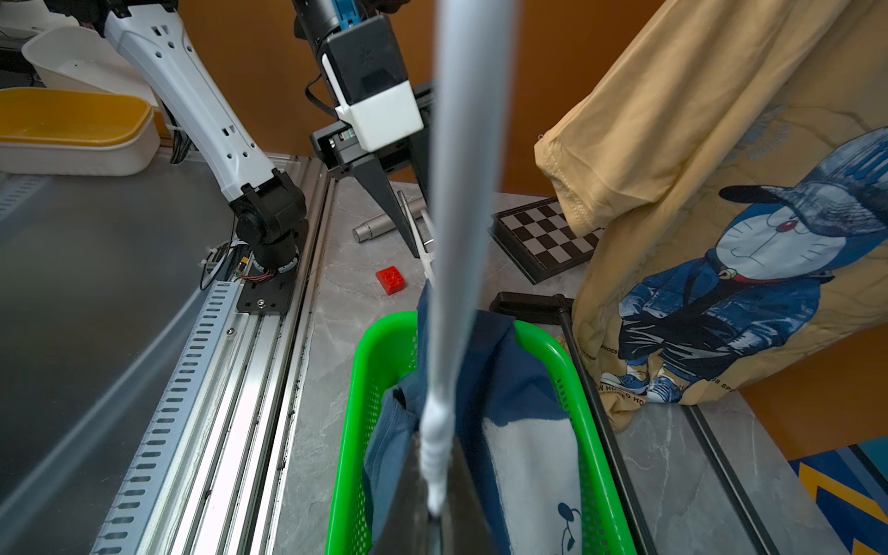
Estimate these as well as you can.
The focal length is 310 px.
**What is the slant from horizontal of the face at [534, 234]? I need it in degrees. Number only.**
1

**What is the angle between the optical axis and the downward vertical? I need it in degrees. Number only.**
42

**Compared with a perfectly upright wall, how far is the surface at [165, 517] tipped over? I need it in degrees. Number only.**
90

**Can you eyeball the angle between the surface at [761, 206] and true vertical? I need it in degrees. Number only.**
1

